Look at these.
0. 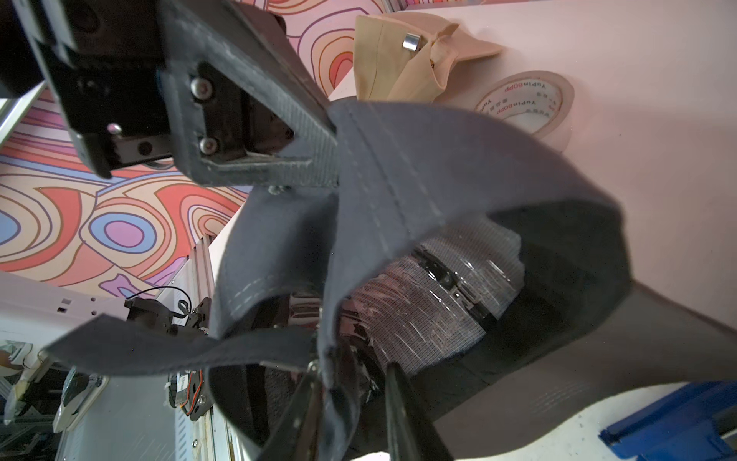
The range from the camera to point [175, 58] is 0.096 meters.
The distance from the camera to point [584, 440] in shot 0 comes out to 0.180 meters.
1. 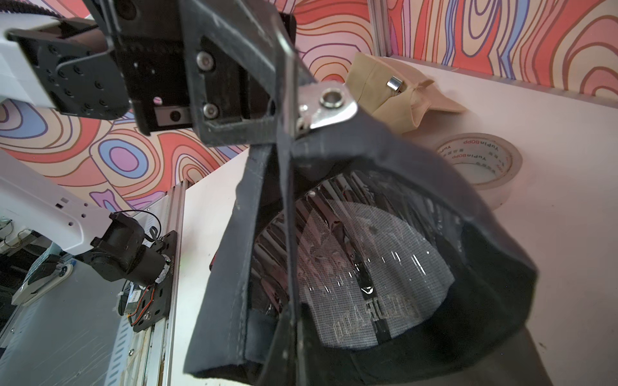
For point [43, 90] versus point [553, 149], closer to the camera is point [43, 90].
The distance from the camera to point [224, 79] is 0.115 meters.
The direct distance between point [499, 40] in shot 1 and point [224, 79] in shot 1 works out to 0.543 meters.
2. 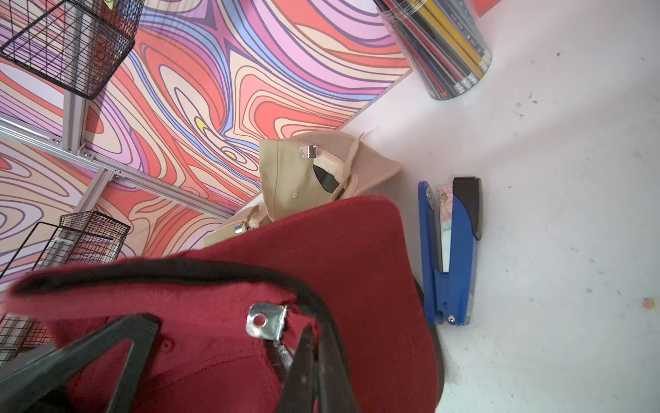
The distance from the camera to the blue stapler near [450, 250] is 0.243 meters.
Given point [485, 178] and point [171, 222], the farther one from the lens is point [171, 222].
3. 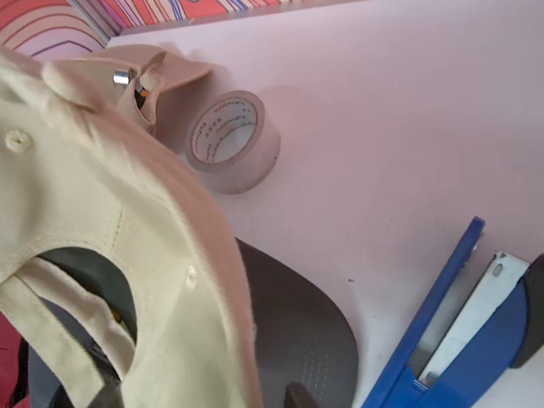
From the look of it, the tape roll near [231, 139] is 0.422 meters from the camera.
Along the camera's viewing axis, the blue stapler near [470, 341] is 0.234 meters out.
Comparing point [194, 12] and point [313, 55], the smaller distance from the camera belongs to point [313, 55].
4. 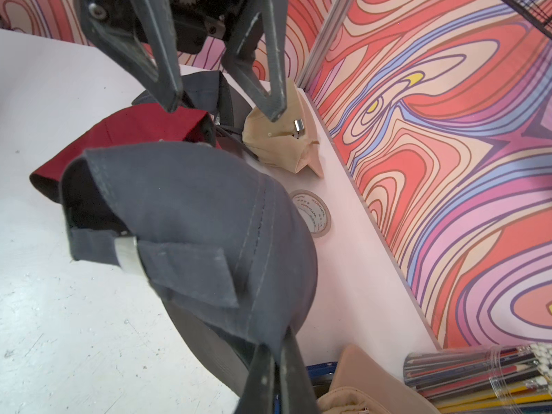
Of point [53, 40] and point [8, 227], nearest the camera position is point [8, 227].
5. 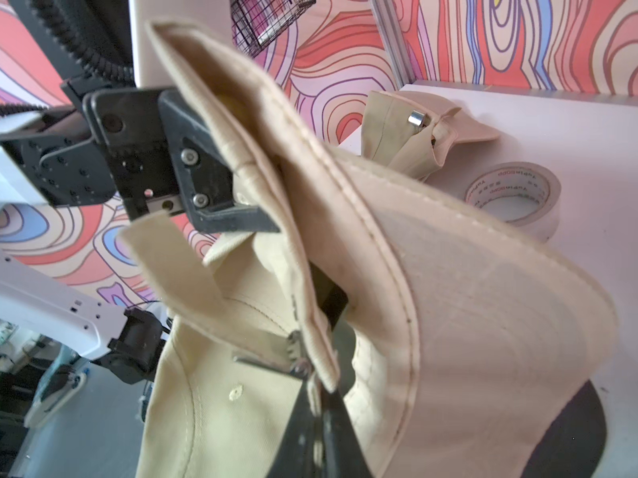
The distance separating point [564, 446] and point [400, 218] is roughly 0.258 meters.
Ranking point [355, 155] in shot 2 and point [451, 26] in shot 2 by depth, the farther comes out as point [355, 155] in shot 2.
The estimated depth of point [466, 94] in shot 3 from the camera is 0.336 meters.
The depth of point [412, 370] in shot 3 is 0.240 meters.
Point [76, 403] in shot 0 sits 0.605 meters from the camera.
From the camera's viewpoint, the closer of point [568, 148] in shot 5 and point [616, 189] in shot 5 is point [616, 189] in shot 5.
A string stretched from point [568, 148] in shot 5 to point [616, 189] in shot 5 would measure 0.084 meters.
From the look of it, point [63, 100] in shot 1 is 0.184 meters from the camera.
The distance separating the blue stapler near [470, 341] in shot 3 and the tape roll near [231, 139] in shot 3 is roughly 0.296 meters.
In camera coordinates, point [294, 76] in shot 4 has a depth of 0.759 meters.
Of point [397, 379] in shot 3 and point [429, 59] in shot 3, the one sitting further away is point [429, 59] in shot 3.
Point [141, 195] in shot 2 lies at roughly 0.712 meters from the camera.
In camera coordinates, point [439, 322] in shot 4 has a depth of 0.477 meters.
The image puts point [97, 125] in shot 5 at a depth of 0.126 meters.
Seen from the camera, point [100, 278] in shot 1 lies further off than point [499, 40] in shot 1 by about 0.140 meters.
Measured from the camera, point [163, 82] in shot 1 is 0.123 meters away.
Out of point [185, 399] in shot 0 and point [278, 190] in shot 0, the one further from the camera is point [185, 399] in shot 0.
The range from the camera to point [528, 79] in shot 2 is 0.274 meters.
